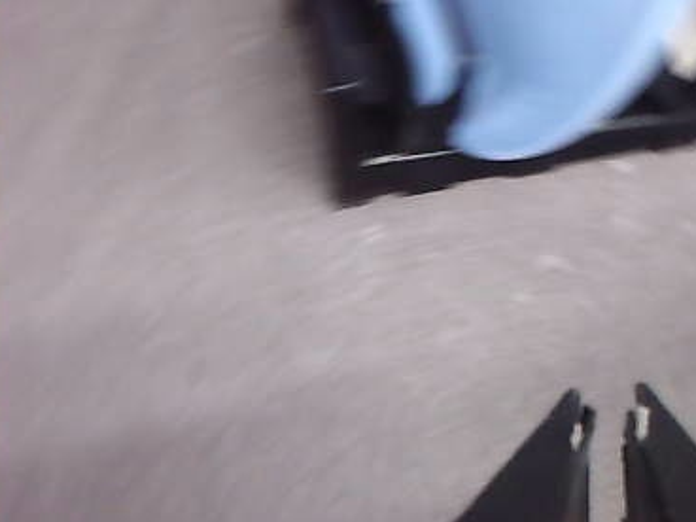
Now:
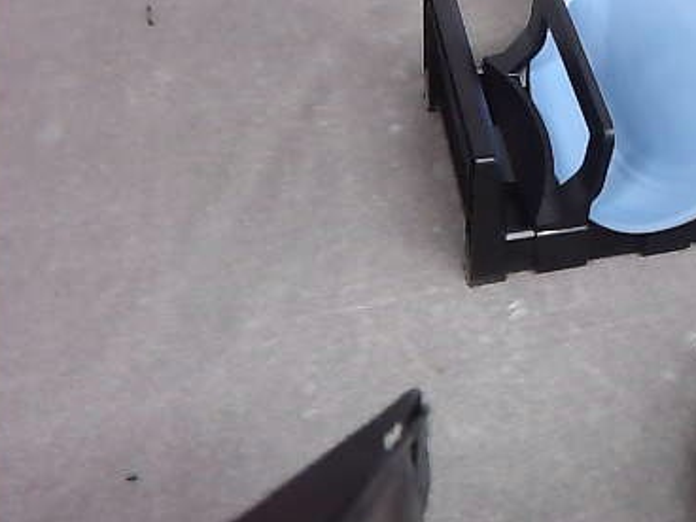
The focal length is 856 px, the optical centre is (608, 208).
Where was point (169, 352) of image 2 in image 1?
[5, 279]
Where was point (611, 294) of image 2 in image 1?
[470, 218]
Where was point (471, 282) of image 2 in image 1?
[329, 206]
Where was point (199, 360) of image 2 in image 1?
[38, 286]
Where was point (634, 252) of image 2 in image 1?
[499, 175]
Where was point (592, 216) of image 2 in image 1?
[449, 143]
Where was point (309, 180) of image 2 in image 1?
[154, 99]
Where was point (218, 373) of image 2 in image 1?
[58, 300]
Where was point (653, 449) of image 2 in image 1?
[503, 368]
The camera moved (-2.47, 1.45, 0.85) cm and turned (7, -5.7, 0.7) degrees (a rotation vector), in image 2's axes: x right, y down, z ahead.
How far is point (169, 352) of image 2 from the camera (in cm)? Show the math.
Same point in image 1: (5, 279)
Lens distortion: small
With the camera's turn undone = (5, 279) rotated by (-7, 5.7, -0.7) degrees = (117, 385)
Shift in x = 117 - 169 = -52 px
Pixels from centre = 117 - 608 = -491 px
Depth = (focal length · move right - pixels from centre · move ahead) / shift = (856 · (-2.47) - (-491) · 0.85) / (-52) = (-2114.32 - (-417.35)) / (-52) = -1696.97 / (-52) = 32.6 cm
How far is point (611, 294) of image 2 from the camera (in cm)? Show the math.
Same point in image 1: (470, 218)
Lens distortion: small
With the camera's turn undone = (470, 218) rotated by (-7, 5.7, -0.7) degrees = (556, 324)
Shift in x = 556 - 611 = -55 px
Pixels from centre = 556 - 608 = -52 px
Depth = (focal length · move right - pixels from centre · move ahead) / shift = (856 · (-2.47) - (-52) · 0.85) / (-55) = (-2114.32 - (-44.2)) / (-55) = -2070.12 / (-55) = 37.6 cm
